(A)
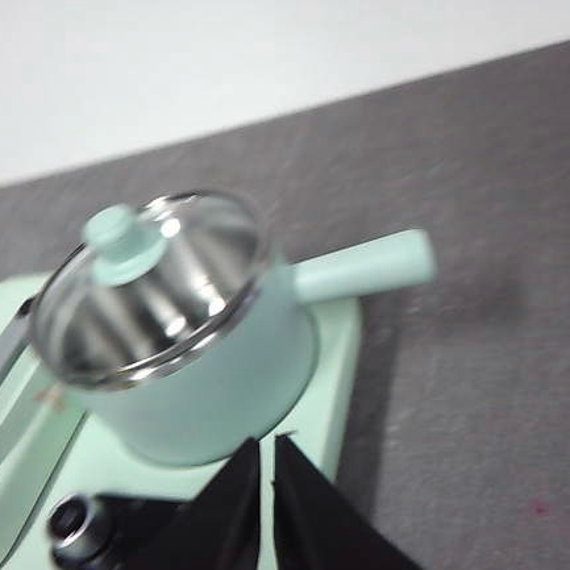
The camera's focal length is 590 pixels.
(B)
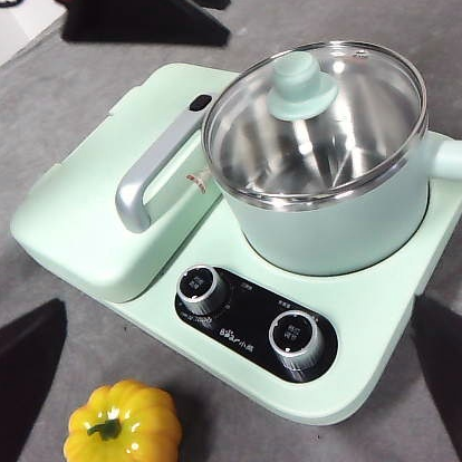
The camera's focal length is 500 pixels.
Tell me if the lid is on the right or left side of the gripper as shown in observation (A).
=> left
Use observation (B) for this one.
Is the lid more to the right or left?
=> right
